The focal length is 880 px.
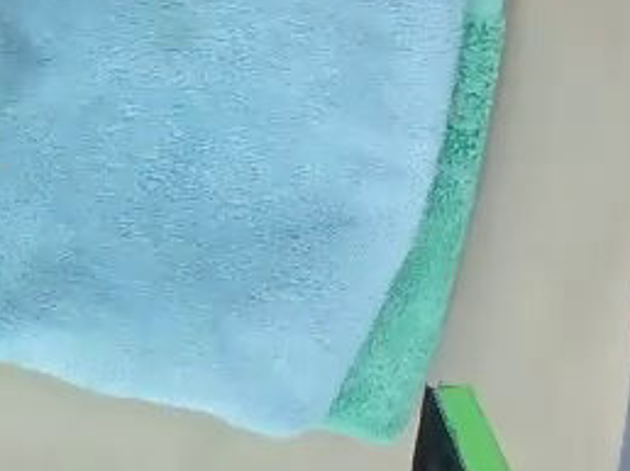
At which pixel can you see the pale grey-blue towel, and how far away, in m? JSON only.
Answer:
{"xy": [184, 152], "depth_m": 0.266}

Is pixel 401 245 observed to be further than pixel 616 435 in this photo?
No

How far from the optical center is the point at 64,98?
0.259m

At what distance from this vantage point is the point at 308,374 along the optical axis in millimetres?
292

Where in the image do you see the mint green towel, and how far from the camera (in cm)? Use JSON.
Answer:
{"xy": [448, 228], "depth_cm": 28.2}

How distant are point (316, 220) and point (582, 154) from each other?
0.099 meters

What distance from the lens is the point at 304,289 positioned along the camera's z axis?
0.924 feet

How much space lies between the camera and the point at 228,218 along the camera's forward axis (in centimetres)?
27.4

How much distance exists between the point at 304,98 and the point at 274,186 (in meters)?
0.029

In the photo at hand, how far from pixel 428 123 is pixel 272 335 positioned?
3.36 inches

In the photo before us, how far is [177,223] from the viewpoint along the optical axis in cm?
27.5

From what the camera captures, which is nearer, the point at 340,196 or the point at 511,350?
the point at 340,196

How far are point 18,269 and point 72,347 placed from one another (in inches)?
1.30

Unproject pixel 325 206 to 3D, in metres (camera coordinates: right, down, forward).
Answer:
(0.004, -0.009, 0.272)

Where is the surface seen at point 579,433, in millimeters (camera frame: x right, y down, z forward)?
(108, 79, 341)

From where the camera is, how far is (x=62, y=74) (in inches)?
10.08

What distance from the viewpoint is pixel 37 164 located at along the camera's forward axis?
0.876ft

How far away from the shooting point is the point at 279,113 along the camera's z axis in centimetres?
26.0
